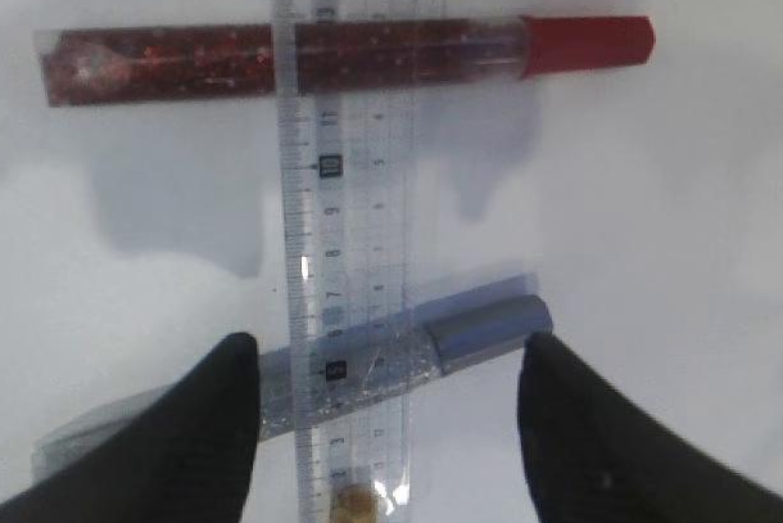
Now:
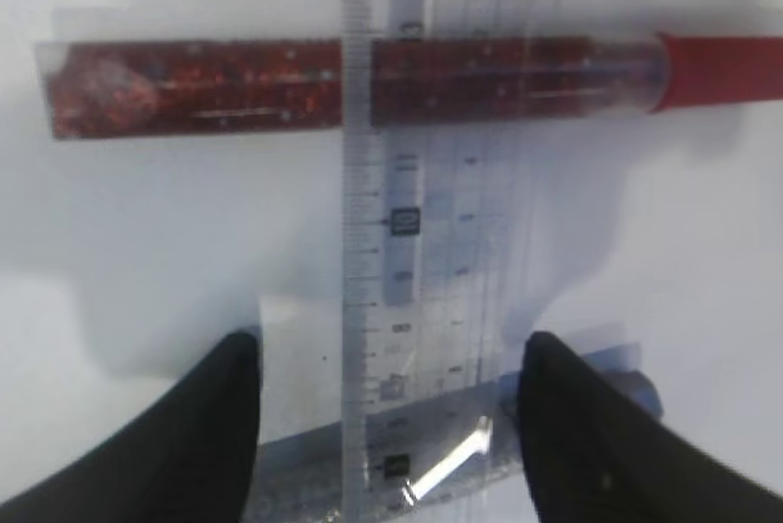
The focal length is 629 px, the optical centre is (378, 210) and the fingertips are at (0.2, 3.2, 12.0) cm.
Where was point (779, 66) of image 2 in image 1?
[619, 38]
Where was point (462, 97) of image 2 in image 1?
[367, 65]
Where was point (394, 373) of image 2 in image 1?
[329, 291]
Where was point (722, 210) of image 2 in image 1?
[591, 157]
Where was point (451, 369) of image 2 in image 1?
[375, 287]
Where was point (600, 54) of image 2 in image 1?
[474, 32]
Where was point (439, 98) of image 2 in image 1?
[351, 67]
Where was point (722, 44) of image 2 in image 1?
[571, 22]
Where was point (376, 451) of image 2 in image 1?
[319, 358]
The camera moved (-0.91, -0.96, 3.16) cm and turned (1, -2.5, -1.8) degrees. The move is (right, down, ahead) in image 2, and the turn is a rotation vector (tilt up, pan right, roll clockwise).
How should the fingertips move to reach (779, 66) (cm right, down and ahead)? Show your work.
In image 1: (619, 38)
Lens distortion: small
With the camera's turn undone = (619, 38) rotated by (-1, 2.5, 1.8) degrees = (655, 55)
Disparity in x = 655 - 779 = -124 px
Pixels from centre = 655 - 378 = 277 px
Depth = (focal length * move right - pixels from centre * move ahead) / disparity = (629 * (-0.91) - 277 * 3.16) / (-124) = (-572.39 - 875.32) / (-124) = -1447.71 / (-124) = 11.7 cm
Right of the camera = (x - centre x) * depth / focal length = (779 - 378) * 11.7 / 629 = 7.5 cm
Down from the camera = (y - centre y) * depth / focal length = (66 - 210) * 11.7 / 629 = -2.7 cm
Offset = (right, down, depth) - fingertips = (7.5, -2.7, 11.7) - (0.2, 3.2, 12.0) = (7.3, -5.9, -0.3) cm
Between the fingers? no
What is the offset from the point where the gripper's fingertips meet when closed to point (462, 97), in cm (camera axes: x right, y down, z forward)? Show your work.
In image 1: (367, 65)
Lens distortion: small
With the camera's turn undone = (367, 65) rotated by (-1, 2.5, 1.8) degrees = (399, 77)
Disparity in x = 399 - 462 = -63 px
Pixels from centre = 399 - 378 = 21 px
Depth = (focal length * move right - pixels from centre * move ahead) / disparity = (629 * (-0.91) - 21 * 3.16) / (-63) = (-572.39 - 66.36) / (-63) = -638.75 / (-63) = 10.1 cm
Right of the camera = (x - centre x) * depth / focal length = (462 - 378) * 10.1 / 629 = 1.3 cm
Down from the camera = (y - centre y) * depth / focal length = (97 - 210) * 10.1 / 629 = -1.8 cm
Offset = (right, down, depth) - fingertips = (1.3, -1.8, 10.1) - (0.2, 3.2, 12.0) = (1.1, -5.0, -1.9) cm
Between the fingers? no
